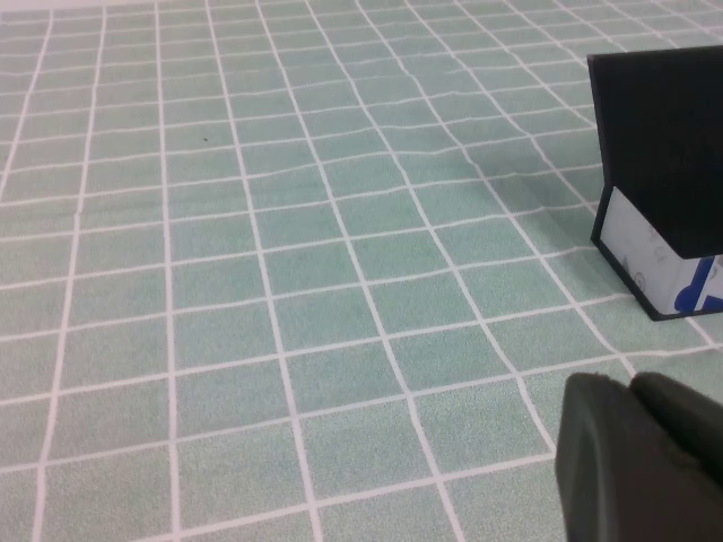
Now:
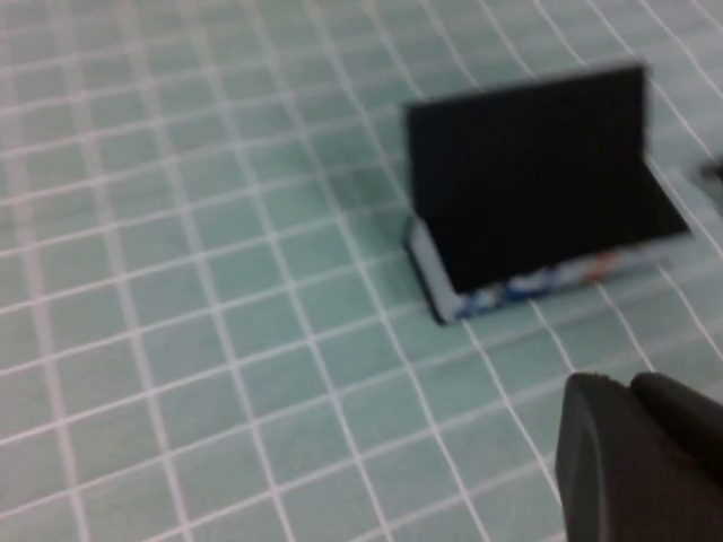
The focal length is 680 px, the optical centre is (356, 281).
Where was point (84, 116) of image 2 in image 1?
[239, 133]
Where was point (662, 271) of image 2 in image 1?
out of view
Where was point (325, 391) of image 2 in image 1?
[505, 371]
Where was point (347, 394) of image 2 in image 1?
[534, 376]
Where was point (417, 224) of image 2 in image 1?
[613, 197]
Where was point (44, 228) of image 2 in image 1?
[184, 209]
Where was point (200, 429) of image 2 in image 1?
[341, 398]
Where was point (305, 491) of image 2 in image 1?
[485, 482]
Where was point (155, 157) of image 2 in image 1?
[306, 163]
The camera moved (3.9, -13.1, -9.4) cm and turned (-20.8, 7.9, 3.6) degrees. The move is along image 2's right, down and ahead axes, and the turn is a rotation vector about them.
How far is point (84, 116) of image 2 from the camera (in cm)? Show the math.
Match in image 1: (239, 133)
Lens distortion: small
Corrected for the turn = (239, 133) rotated by (20.8, -7.9, -3.6) degrees = (90, -161)
Parallax in y = -161 - 116 = -277 px
Pixels from centre = -161 - 281 = -442 px
Depth = (focal length * move down - pixels from centre * move ahead) / parallax = (680 * (-13.1) - (-442) * (-9.4)) / (-277) = (-8908 - 4154.8) / (-277) = -13062.8 / (-277) = 47.2 cm
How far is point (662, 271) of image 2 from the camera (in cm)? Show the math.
Match in image 1: out of view, so can't triangulate
Depth by eye: about 43.1 cm
